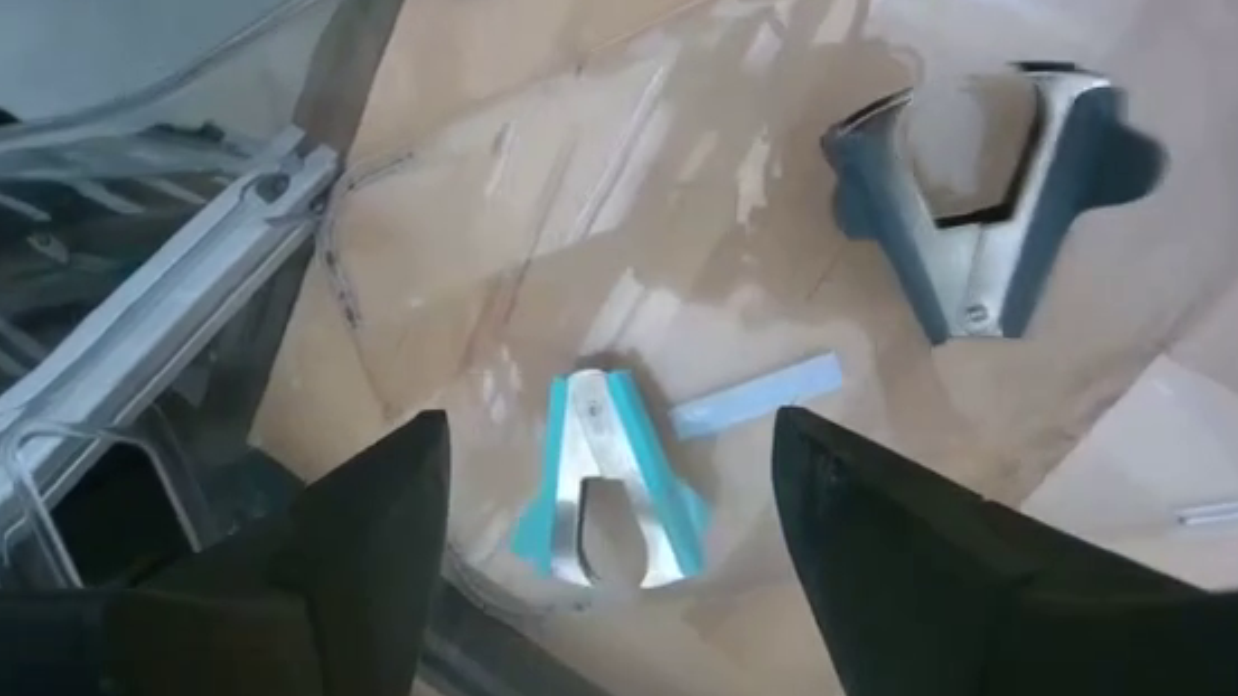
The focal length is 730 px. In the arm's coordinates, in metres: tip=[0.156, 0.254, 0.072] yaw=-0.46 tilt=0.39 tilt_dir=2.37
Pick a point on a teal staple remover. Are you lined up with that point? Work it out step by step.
Teal staple remover: at (594, 428)
Spot straight below the gripper: (710, 316)
Offset right in the image ≈ -0.026 m
Offset up in the image ≈ -0.029 m
Image right, in the arm's axes = (cos(yaw), sin(yaw)) = (cos(-0.46), sin(-0.46)) = (0.896, -0.444)
Image up, in the arm's axes = (-sin(yaw), cos(yaw)) = (0.444, 0.896)
Move = offset right * image right + offset up * image up = -0.026 * (0.896, -0.444) + (-0.029) * (0.444, 0.896) = (-0.036, -0.014) m
New position = tip + move = (0.156, 0.254) + (-0.036, -0.014) = (0.120, 0.240) m
Distance to move = sqrt((-0.036)^2 + (-0.014)^2) = 0.039 m
Lined up (within 0.02 m)? 0.039 >= 0.02, so no
